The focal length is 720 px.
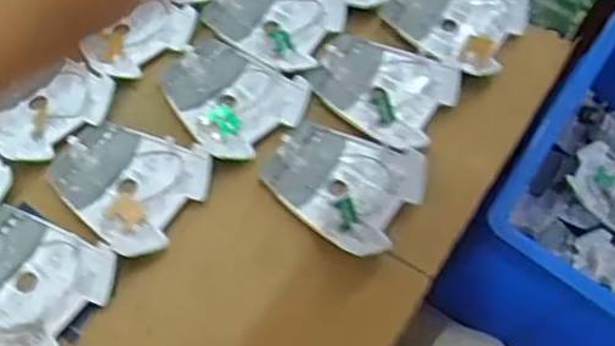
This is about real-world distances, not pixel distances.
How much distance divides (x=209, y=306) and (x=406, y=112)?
226 mm

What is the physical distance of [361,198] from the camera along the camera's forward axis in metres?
0.561

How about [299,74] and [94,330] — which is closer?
[94,330]

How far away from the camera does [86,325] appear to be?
0.490 m

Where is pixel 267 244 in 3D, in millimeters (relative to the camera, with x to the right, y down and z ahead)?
(-30, 53, 538)

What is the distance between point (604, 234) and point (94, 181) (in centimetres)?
61.4

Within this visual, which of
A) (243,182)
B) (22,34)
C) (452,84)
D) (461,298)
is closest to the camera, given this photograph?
(22,34)

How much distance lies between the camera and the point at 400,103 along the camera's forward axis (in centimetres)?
61.5

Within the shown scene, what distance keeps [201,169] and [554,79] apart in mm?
318

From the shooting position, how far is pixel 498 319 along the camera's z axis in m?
0.706

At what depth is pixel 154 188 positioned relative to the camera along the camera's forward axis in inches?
21.27

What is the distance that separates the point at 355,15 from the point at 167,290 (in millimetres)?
290

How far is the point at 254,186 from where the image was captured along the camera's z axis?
55.0cm

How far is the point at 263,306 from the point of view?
0.522 m

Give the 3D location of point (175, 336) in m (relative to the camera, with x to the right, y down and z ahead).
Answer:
(-0.094, 0.116, 0.502)

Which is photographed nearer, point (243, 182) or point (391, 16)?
point (243, 182)

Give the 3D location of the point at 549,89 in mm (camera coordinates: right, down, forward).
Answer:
(203, -72, 642)

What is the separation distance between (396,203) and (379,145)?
50 millimetres

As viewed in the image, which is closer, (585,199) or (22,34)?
(22,34)

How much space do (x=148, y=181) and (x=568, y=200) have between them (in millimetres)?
557

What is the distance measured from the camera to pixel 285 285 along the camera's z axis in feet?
1.741

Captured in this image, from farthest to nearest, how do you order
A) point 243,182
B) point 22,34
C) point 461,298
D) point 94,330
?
point 461,298 > point 243,182 > point 94,330 > point 22,34

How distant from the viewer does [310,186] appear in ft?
1.842
